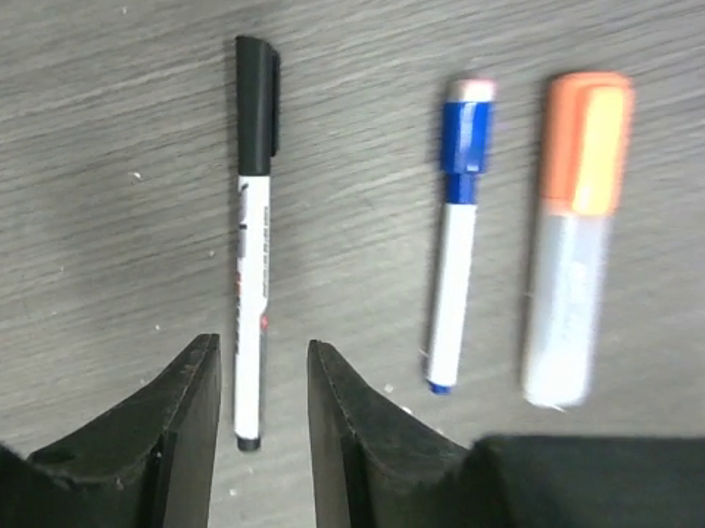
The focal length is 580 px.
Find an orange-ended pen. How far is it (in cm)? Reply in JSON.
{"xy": [587, 103], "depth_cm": 18.1}
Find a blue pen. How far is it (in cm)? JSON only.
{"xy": [467, 112], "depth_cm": 18.2}
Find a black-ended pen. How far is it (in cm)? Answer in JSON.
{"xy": [258, 59], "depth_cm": 17.3}
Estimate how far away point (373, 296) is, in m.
0.21
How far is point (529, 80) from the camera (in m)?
0.19
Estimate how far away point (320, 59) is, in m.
0.18
